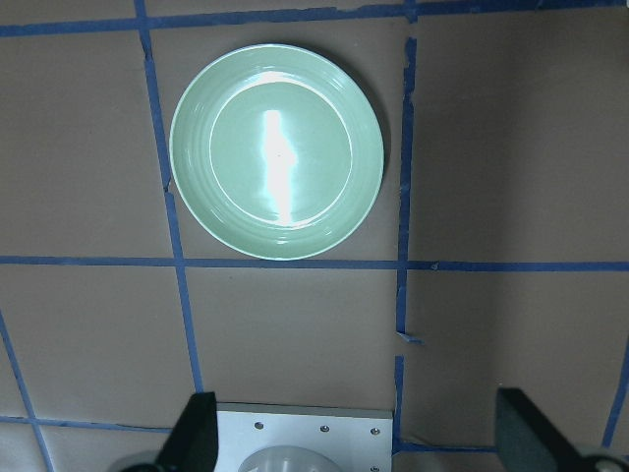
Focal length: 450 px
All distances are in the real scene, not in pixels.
distance the spot at pixel <284, 333> to the spot at pixel <528, 310>: 263 mm.
sensor-to-spot at pixel <528, 310> distance: 474 mm.
camera range to the spot at pixel <284, 333>: 516 mm.
